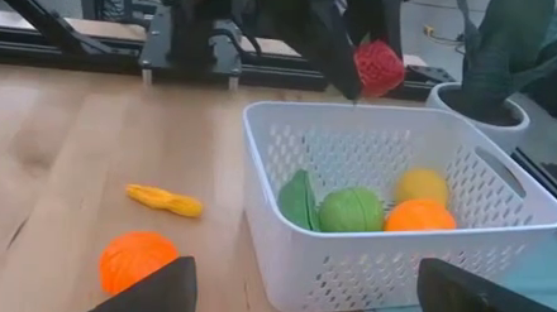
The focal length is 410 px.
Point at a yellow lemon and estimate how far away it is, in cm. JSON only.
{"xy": [420, 183], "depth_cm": 34.7}
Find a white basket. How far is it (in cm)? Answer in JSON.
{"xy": [331, 272], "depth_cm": 24.1}
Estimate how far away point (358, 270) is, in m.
0.244
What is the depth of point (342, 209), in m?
0.313
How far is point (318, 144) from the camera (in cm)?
34.8
